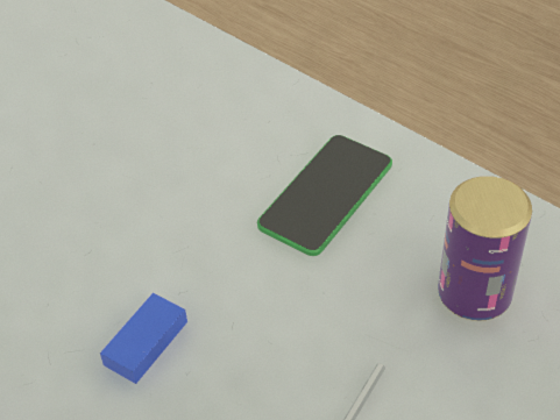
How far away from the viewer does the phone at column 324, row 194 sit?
~97.0 cm
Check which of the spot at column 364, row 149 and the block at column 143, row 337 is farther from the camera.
the spot at column 364, row 149
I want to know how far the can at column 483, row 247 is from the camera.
~79.7 cm
